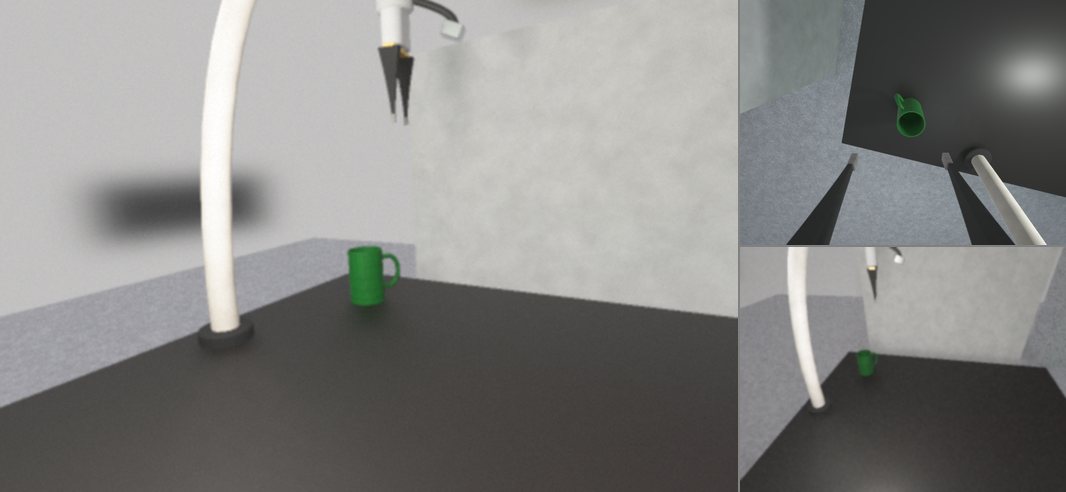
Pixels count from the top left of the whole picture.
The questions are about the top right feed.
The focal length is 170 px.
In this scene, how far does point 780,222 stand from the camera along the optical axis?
2069 millimetres

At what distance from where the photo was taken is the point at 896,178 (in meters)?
1.774

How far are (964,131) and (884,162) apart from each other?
1263 millimetres

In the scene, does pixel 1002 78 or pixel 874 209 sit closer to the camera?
pixel 1002 78

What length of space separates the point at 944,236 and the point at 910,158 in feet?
7.078

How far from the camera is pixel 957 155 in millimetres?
573

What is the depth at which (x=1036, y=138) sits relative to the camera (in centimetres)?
54.4

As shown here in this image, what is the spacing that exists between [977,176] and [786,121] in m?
1.921

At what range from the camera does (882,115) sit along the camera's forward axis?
0.512m

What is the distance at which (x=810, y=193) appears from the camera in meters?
1.861

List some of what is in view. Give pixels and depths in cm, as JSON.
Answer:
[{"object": "mug", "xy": [910, 120], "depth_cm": 51.0}]

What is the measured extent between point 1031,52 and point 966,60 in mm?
166

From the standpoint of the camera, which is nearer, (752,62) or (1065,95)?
(1065,95)

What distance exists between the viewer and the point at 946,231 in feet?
6.994

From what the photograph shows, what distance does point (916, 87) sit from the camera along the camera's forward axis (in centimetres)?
47.6

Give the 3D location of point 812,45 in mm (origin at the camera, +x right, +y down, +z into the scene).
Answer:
(-475, -408, 890)

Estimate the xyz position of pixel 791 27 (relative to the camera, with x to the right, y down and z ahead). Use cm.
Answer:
(-45.6, -38.7, 69.0)

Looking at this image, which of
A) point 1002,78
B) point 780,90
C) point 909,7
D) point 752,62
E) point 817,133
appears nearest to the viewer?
point 909,7
